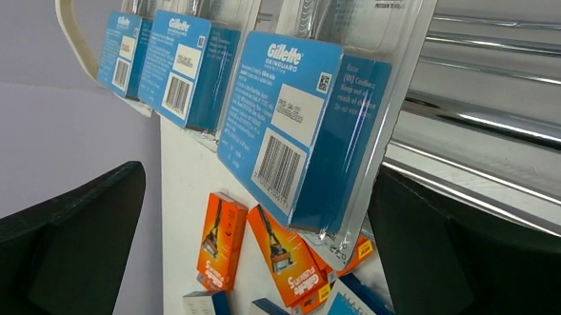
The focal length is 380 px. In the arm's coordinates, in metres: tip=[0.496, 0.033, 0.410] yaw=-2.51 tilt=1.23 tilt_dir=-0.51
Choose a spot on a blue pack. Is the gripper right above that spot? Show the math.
Blue pack: at (191, 51)
Spot straight below the gripper: (284, 163)
Offset right in the image ~ -0.092 m
Offset up in the image ~ 0.075 m
Image right, in the arm's axes = (cos(yaw), sin(yaw)) = (cos(-2.51), sin(-2.51)) = (-0.807, -0.590)
Image up, in the arm's axes = (-sin(yaw), cos(yaw)) = (0.590, -0.807)
Move = offset right * image right + offset up * image up = -0.092 * (-0.807, -0.590) + 0.075 * (0.590, -0.807) = (0.118, -0.006) m
Goal = tip + move = (0.496, 0.033) + (0.118, -0.006) = (0.614, 0.027) m
Length of the move = sqrt(0.118**2 + (-0.006)**2) = 0.118 m
Lined up (within 0.02 m)? 0.118 >= 0.02, so no
